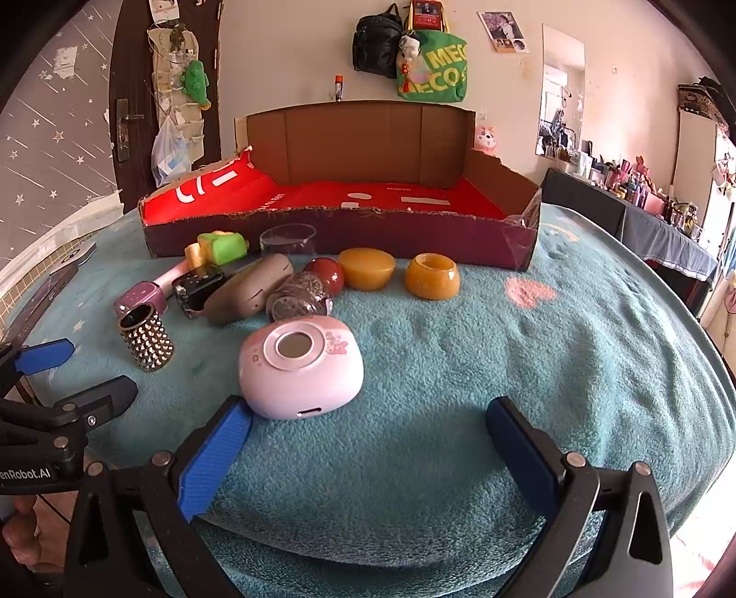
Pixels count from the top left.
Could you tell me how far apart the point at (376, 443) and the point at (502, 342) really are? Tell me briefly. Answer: Around 9.0cm.
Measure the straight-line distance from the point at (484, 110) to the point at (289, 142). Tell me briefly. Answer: Straight line: 125.1cm.
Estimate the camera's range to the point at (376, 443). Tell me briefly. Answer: The depth is 9.8cm.
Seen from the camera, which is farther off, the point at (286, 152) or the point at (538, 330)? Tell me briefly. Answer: I think the point at (286, 152).
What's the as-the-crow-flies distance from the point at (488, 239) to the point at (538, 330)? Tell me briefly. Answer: Close to 7.8cm.
